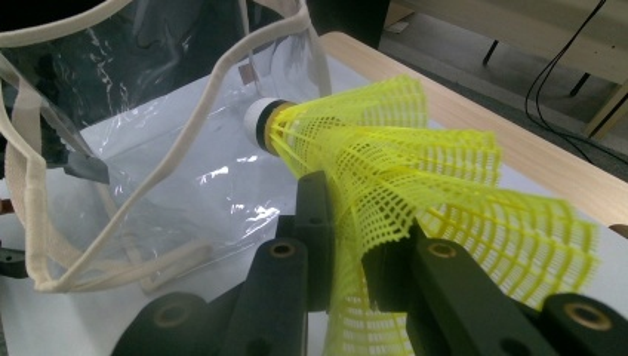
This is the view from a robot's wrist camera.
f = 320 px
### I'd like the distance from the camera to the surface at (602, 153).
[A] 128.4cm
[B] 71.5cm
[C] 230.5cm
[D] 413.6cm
[A]

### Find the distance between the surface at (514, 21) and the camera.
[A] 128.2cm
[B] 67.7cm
[A]

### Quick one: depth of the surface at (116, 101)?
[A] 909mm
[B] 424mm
[B]

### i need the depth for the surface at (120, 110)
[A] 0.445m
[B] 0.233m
[A]

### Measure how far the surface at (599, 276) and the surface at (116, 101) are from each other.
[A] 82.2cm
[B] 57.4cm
[B]

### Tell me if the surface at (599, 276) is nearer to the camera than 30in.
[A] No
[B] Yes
[B]

